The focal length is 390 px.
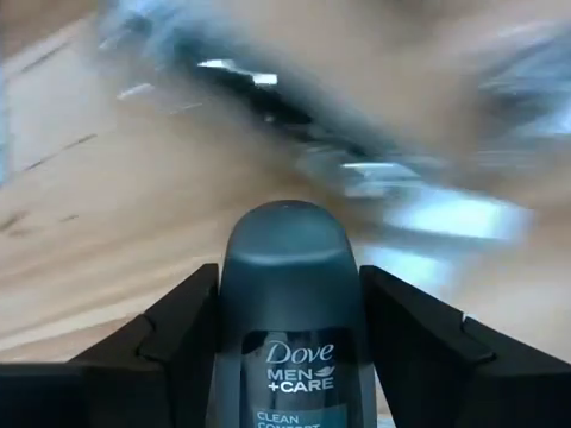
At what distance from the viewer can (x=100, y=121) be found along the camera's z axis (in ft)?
0.313

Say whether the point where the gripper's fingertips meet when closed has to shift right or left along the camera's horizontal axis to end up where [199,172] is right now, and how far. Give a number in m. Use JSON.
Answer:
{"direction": "left", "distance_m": 0.025}

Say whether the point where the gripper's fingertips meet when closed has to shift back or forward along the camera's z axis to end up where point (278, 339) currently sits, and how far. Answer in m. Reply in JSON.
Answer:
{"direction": "back", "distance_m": 0.030}

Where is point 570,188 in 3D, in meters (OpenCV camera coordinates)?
(0.079, -0.007, 0.113)

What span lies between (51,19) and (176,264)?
7.7 centimetres

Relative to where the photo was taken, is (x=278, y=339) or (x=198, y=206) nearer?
(x=278, y=339)

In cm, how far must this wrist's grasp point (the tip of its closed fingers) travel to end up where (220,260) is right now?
2.8

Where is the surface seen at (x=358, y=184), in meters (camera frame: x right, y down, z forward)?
(0.020, -0.008, 0.110)

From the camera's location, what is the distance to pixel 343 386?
84mm

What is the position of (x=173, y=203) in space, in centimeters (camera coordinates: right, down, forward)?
(-3.3, -0.3, 11.2)

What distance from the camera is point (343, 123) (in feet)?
0.322

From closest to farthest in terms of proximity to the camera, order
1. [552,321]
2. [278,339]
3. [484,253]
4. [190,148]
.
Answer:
[278,339]
[190,148]
[484,253]
[552,321]

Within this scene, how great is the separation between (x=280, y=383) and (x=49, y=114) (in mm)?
86

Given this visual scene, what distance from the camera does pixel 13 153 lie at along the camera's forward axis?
0.100 meters

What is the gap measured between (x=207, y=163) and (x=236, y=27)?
0.035m

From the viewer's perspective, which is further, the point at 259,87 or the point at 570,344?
the point at 570,344

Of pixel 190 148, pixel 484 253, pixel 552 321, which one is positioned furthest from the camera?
pixel 552 321

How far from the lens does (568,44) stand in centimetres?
8.9

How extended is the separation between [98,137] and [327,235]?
0.065 meters

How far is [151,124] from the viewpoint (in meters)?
0.096

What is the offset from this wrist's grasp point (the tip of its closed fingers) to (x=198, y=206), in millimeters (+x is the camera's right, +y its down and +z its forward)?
(-27, -22, 3)

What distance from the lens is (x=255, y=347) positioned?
0.267 ft

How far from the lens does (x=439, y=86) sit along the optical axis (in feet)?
0.308

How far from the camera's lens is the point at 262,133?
99 millimetres

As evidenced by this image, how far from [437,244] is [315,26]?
75 millimetres

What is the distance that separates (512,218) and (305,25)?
0.271 ft

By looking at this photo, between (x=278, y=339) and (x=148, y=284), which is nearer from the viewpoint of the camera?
(x=278, y=339)
